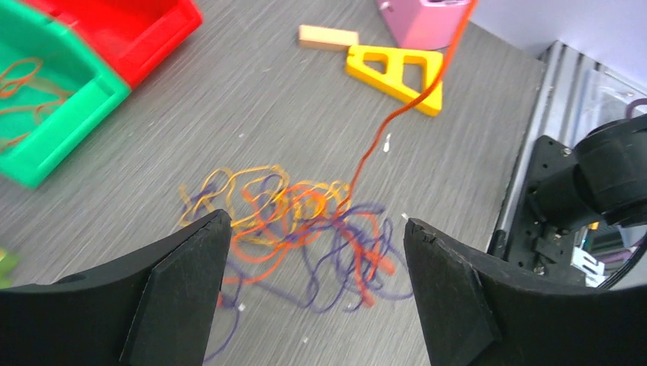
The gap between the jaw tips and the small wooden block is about 331 mm.
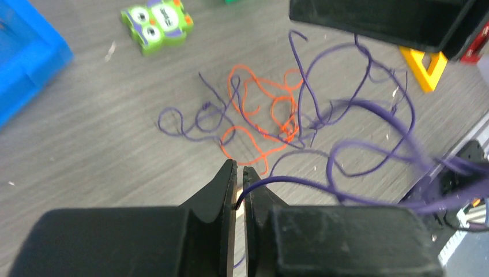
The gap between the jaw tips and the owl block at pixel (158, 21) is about 222 mm.
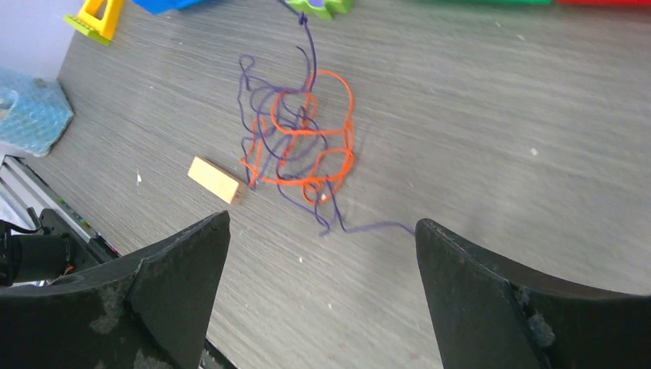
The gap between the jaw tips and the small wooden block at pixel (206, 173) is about 253 mm.
